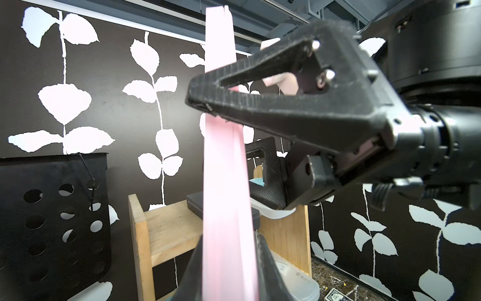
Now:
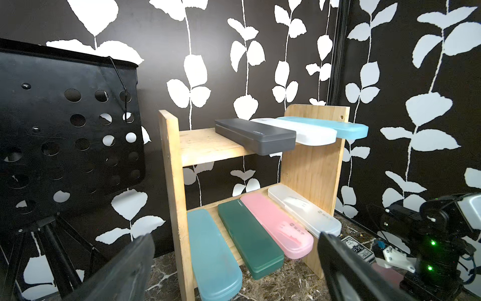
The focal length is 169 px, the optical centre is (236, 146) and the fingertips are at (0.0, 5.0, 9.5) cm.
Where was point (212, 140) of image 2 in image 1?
[183, 222]
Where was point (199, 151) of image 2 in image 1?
[169, 244]
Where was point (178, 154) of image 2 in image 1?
[148, 254]
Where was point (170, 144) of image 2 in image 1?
[139, 248]
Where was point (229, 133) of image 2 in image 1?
[199, 213]
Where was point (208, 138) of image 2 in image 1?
[179, 219]
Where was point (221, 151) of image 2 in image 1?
[192, 240]
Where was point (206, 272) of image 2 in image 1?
out of view
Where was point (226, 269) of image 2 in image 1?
out of view
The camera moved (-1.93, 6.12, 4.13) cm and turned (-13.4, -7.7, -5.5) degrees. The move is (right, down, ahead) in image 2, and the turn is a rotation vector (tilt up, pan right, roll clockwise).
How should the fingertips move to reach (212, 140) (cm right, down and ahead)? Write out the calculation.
Same point in image 1: (183, 222)
Lens distortion: small, but non-square pixels can throw off triangulation
Estimated depth ≈ 32.8 cm
Right of the camera = (x − centre x) × depth ÷ focal length = (212 − 236) × 32.8 ÷ 169 = -4.7 cm
Down from the camera = (y − centre y) × depth ÷ focal length = (140 − 146) × 32.8 ÷ 169 = -1.2 cm
From the fingertips = (right, down, depth) − fingertips = (-4.7, -1.2, 32.8) − (0.0, 5.0, 9.5) = (-4.7, -6.2, 23.3) cm
Is that point where the fingertips would close? no
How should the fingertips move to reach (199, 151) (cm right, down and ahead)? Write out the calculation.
Same point in image 1: (169, 244)
Lens distortion: small, but non-square pixels can throw off triangulation
Estimated depth ≈ 25.8 cm
Right of the camera = (x − centre x) × depth ÷ focal length = (199 − 236) × 25.8 ÷ 169 = -5.6 cm
Down from the camera = (y − centre y) × depth ÷ focal length = (151 − 146) × 25.8 ÷ 169 = 0.8 cm
From the fingertips = (right, down, depth) − fingertips = (-5.6, 0.8, 25.8) − (0.0, 5.0, 9.5) = (-5.6, -4.2, 16.3) cm
Is that point where the fingertips would close? no
